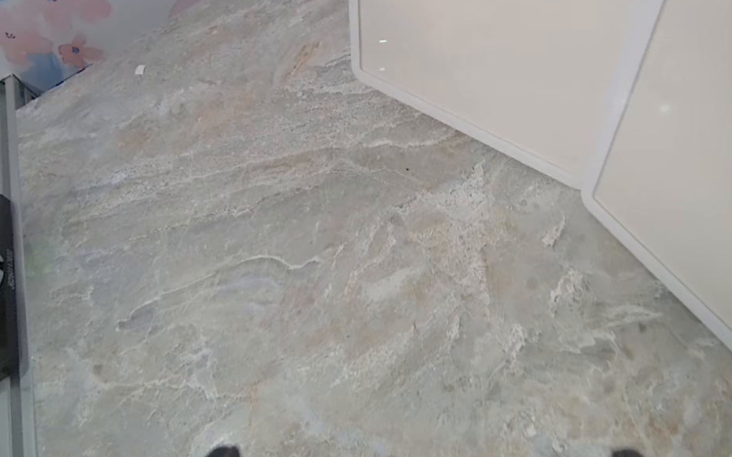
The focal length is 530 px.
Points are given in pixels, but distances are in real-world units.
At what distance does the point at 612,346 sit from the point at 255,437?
23.4 centimetres

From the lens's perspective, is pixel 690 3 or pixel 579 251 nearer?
pixel 690 3

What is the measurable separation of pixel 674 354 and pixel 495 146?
187 millimetres

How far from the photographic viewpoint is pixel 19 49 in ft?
2.300

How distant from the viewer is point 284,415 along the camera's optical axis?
0.371 m

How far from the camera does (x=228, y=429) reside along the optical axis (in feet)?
1.248

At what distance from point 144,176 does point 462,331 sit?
346 mm

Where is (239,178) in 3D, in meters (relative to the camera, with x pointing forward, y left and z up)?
(0.493, 0.110, 0.044)

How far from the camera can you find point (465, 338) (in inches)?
13.82

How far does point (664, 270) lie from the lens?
1.027ft

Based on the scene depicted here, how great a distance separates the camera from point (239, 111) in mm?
540

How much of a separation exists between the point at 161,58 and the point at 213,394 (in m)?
0.390

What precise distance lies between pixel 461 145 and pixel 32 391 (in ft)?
1.225

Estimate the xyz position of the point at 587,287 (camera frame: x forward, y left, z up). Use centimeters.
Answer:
(33.7, -14.6, -3.6)

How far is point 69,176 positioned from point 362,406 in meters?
0.397

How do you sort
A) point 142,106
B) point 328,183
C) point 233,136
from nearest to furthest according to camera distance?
point 328,183 < point 233,136 < point 142,106

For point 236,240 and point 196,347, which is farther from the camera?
point 236,240

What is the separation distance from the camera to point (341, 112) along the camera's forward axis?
0.491 meters

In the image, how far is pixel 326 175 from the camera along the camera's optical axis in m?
0.460

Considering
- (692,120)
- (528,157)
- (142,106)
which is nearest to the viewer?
(692,120)

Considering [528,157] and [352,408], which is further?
[528,157]

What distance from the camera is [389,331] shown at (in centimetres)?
37.2

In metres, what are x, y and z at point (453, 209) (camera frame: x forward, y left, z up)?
(0.400, -0.068, 0.015)
